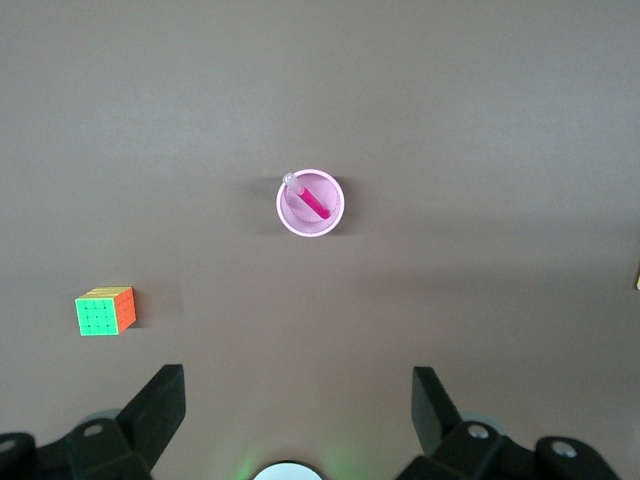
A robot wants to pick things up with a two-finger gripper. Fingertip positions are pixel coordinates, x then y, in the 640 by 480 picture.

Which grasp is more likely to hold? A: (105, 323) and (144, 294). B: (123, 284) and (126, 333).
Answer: B

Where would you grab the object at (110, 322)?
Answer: [[106, 283], [120, 335]]

